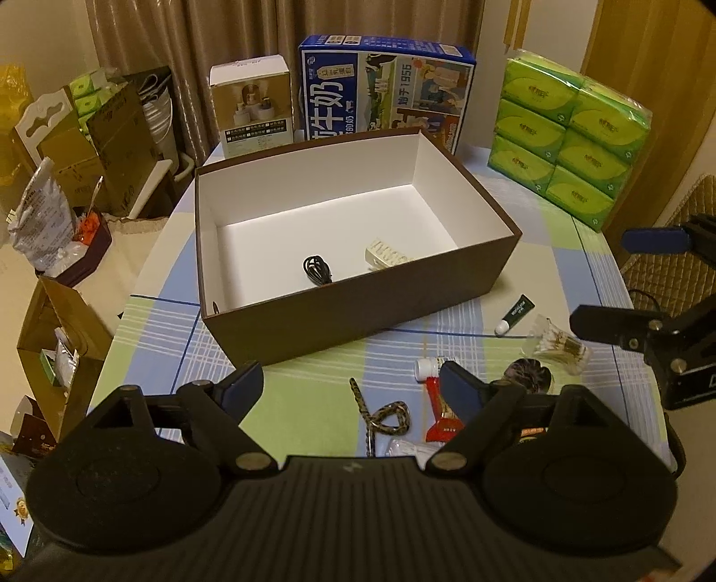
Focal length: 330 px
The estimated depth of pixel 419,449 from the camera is 29.5 centimeters.
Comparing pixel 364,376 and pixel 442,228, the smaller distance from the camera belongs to pixel 364,376.
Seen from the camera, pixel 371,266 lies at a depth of 42.5 centimeters.
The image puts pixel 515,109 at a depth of 47.2 centimeters.
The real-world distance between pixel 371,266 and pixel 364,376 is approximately 14.1 centimeters.
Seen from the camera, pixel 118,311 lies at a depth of 69.8 centimeters.
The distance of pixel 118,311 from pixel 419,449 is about 78.1 centimeters.
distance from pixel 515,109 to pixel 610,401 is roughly 48.8 centimeters
